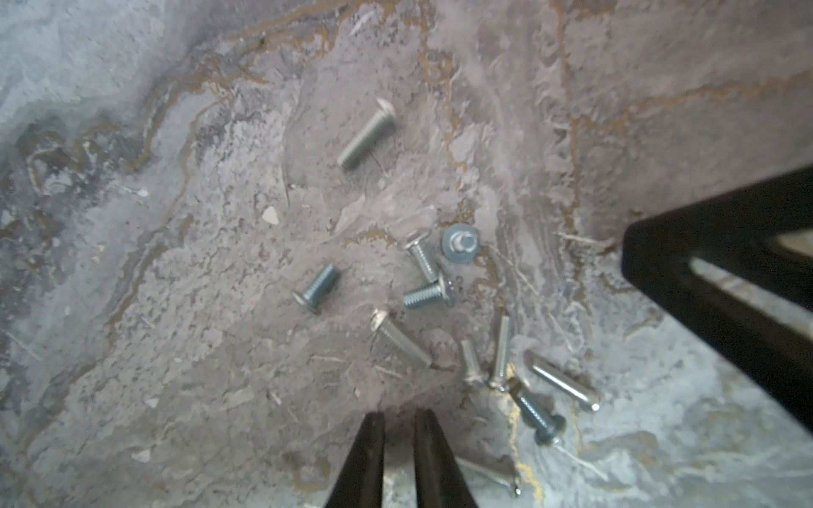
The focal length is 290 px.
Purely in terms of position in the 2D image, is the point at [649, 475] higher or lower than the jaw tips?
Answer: In the 2D image, the point at [649, 475] appears lower than the jaw tips.
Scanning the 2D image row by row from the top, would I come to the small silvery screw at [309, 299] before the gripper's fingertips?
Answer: Yes.
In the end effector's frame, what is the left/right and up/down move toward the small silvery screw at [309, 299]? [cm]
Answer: Move the gripper 2.9 cm left and 3.6 cm up.
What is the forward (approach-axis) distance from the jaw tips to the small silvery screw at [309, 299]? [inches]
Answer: Something like 0.5 in.
